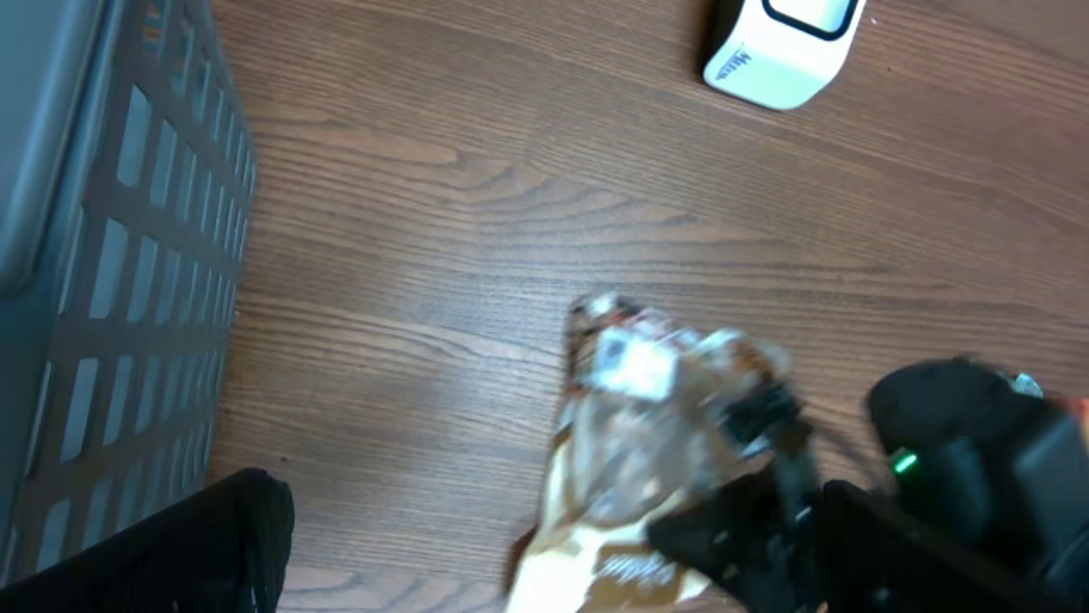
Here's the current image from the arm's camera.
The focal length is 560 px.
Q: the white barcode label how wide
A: 41 mm.
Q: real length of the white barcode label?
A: 61 mm.
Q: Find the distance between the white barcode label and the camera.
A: 402 mm.
